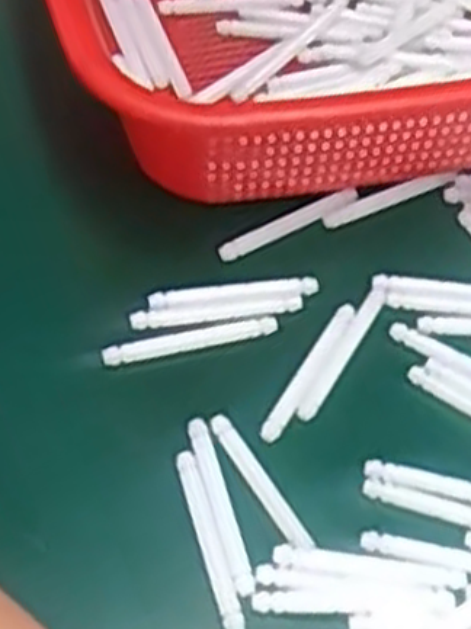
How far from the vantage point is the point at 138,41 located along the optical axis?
456 millimetres

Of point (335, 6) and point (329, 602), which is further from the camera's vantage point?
point (335, 6)

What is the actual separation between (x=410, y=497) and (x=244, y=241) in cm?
11.4

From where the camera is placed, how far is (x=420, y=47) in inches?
17.00

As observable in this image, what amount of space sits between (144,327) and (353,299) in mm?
73

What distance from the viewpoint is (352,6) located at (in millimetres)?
443

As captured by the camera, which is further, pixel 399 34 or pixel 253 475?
pixel 399 34

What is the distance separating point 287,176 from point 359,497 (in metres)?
0.119

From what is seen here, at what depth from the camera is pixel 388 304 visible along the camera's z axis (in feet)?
1.276

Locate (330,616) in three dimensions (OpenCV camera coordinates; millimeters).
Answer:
(28, 88, 327)

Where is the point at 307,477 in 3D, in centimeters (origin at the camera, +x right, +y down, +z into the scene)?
(2.3, 5.2, 35.3)

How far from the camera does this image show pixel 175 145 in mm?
362

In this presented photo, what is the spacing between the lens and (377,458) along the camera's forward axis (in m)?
0.355

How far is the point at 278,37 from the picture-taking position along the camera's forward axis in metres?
0.439

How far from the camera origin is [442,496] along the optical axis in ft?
1.146

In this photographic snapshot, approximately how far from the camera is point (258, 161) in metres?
0.383

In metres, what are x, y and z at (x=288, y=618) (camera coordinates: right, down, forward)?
(0.016, 0.089, 0.328)

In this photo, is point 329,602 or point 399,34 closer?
point 329,602

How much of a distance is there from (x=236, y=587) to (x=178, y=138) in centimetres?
14.1

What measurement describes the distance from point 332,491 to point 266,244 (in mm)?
102

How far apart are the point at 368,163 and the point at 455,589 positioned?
0.154m
